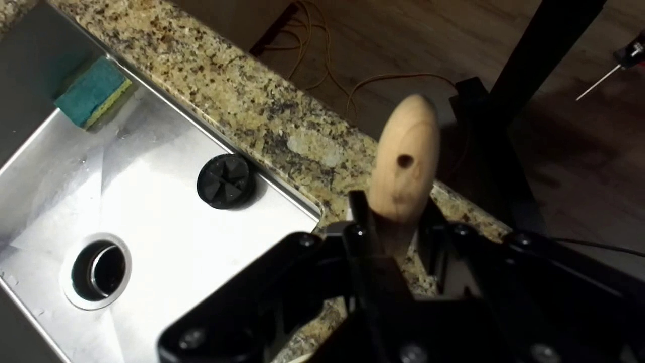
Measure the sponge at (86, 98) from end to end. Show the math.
True span: about 11.1 cm
Edge pixels: (69, 117), (117, 68)
Apparent span = sqrt((117 - 69)^2 + (117 - 68)^2) = 69 px
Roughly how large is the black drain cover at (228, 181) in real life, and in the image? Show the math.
True span: about 8.6 cm
Edge pixels: (197, 181), (254, 181)
Apparent span = 254 - 197 = 57 px
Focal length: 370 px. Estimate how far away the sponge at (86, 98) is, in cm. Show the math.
Depth = focal length * true span / apparent span = 370 * 11.1 / 69 = 59.5 cm
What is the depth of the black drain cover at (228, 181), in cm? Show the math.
Depth = focal length * true span / apparent span = 370 * 8.6 / 57 = 55.8 cm
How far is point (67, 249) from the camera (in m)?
0.57
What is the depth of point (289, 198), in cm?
54.1
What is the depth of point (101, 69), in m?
0.62
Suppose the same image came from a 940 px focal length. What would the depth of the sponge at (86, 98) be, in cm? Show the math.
Depth = focal length * true span / apparent span = 940 * 11.1 / 69 = 151.2 cm
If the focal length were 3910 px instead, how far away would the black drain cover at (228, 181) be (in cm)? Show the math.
Depth = focal length * true span / apparent span = 3910 * 8.6 / 57 = 589.9 cm
